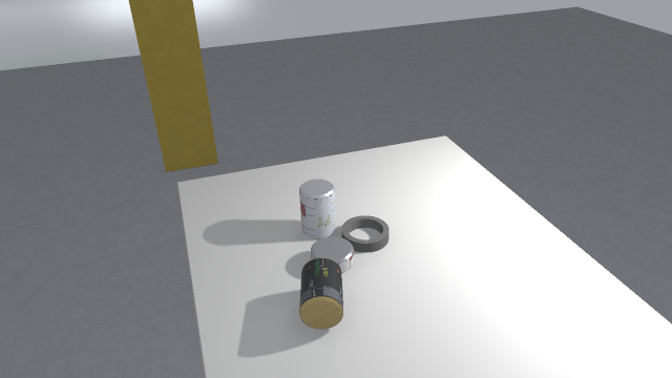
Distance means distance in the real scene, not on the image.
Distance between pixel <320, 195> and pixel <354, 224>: 5 inches
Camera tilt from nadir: 59 deg
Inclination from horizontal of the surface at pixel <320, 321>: 90 deg
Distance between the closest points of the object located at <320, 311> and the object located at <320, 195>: 6 inches
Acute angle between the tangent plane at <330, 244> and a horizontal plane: 0 deg
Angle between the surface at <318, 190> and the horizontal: 2 deg
